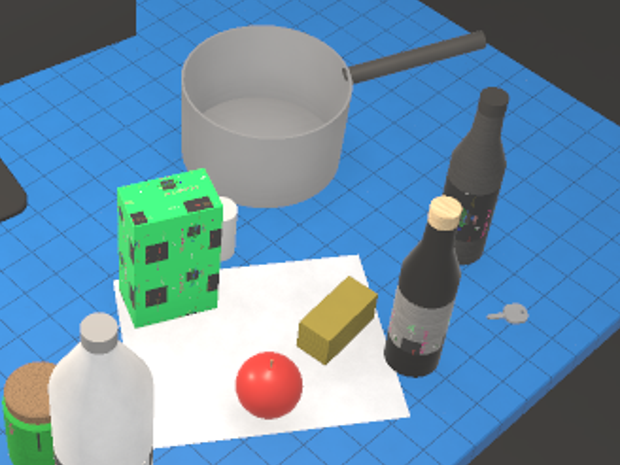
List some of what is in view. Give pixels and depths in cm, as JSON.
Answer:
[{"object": "pot", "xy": [276, 103], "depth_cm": 173.7}, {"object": "bottle", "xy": [479, 174], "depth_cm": 147.8}, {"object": "box", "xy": [169, 246], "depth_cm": 139.9}]

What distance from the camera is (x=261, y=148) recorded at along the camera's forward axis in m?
1.541

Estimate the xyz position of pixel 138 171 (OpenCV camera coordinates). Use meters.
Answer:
(-0.206, -0.074, 1.640)

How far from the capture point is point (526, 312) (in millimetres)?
1538

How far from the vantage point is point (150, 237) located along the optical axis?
1.377 m

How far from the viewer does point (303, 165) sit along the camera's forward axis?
1.579m

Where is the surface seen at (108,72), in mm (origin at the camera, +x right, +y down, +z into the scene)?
(-259, -206, 1755)

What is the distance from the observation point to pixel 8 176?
1.601 metres

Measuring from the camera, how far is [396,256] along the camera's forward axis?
1.583 metres

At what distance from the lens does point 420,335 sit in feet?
4.641

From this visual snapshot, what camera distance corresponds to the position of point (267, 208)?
161.6cm
